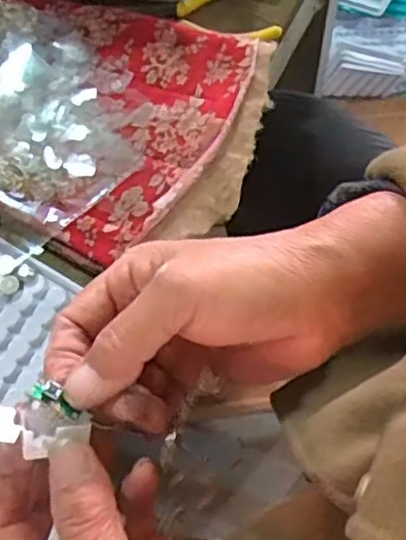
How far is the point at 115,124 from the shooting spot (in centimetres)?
39.9

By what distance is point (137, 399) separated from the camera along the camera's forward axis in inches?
9.91

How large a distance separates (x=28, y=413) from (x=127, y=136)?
0.648ft

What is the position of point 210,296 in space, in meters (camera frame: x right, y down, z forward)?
(0.003, 0.010, 0.241)

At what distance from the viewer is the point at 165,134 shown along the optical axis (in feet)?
1.295

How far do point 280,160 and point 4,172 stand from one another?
195 mm

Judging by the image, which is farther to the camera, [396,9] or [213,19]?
[396,9]

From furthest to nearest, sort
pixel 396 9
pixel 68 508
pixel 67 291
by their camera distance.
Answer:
pixel 396 9, pixel 67 291, pixel 68 508

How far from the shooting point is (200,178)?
0.384 metres

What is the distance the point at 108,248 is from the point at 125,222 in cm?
1.8

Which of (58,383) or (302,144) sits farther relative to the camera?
(302,144)

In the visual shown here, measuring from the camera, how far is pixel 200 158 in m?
0.386

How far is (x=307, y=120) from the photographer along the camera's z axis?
0.469m

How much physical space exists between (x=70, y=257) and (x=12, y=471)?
0.507 ft

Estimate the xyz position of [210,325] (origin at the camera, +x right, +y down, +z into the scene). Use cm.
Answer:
(0.3, 2.1, 24.7)

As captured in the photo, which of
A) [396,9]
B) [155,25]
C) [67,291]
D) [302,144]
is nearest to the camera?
[67,291]

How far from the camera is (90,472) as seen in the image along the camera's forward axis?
0.798 ft

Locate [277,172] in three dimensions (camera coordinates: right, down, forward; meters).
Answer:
(0.055, -0.073, 0.467)

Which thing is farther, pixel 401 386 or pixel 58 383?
pixel 401 386

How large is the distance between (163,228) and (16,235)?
0.091 meters

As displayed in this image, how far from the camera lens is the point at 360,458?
374 mm

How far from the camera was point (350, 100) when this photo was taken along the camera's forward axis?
890mm

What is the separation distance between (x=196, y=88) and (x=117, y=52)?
2.36 inches
